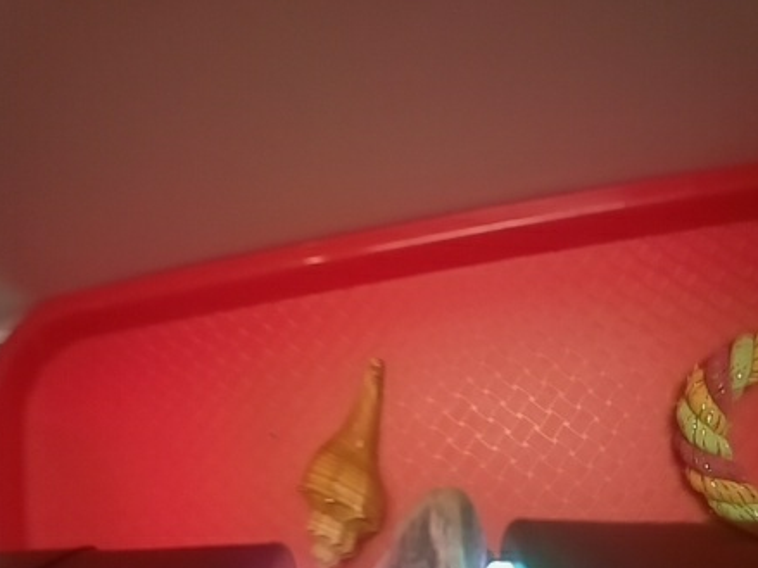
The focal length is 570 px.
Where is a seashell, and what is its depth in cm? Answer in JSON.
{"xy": [349, 480], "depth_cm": 21.3}
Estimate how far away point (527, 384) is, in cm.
22.8
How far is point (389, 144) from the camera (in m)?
0.18
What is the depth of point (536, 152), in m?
0.20
